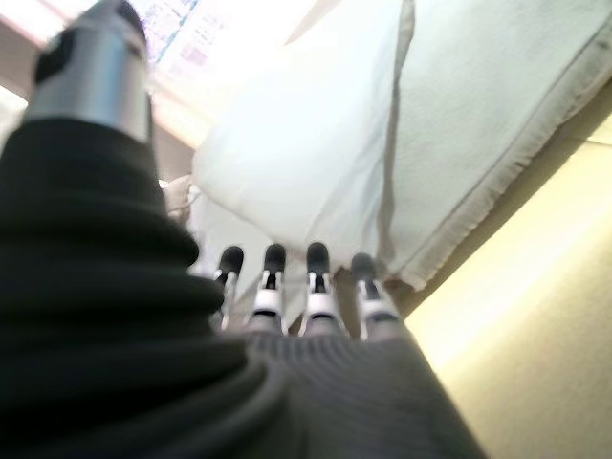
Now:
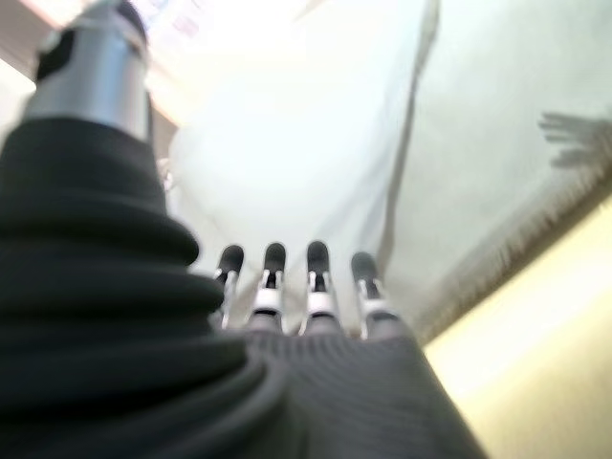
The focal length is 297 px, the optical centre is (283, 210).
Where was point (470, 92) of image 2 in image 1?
[445, 73]
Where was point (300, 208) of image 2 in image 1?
[312, 188]
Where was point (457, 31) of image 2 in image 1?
[429, 25]
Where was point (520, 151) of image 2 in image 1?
[492, 116]
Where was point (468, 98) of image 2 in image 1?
[443, 79]
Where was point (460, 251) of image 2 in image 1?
[451, 206]
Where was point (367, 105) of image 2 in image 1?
[359, 96]
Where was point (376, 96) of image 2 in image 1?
[365, 87]
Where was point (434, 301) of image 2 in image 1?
[434, 252]
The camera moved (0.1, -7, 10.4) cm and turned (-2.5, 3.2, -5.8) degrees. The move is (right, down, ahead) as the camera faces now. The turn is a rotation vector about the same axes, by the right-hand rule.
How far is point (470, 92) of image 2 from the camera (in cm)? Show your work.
In image 1: (445, 73)
Lens distortion: small
Without the rotation = (445, 73) rotated by (2.5, -3.2, 5.8) degrees = (440, 78)
Parallax in x = 440 - 470 = -30 px
Pixels from centre = 440 - 283 = 157 px
Depth = (focal length · move right - pixels from centre · move ahead) / parallax = (297 · 0.1 - 157 · 10.4) / (-30) = (29.7 - 1632.8) / (-30) = -1603.1 / (-30) = 53.4 cm
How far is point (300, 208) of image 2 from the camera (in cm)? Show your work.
In image 1: (312, 188)
Lens distortion: small
Without the rotation = (312, 188) rotated by (2.5, -3.2, 5.8) degrees = (298, 177)
Parallax in y = 177 - 208 = -31 px
Pixels from centre = 177 - 210 = -33 px
Depth = (focal length · move down - pixels from centre · move ahead) / parallax = (297 · (-7) - (-33) · 10.4) / (-31) = (-2079 - (-343.2)) / (-31) = -1735.8 / (-31) = 56.0 cm
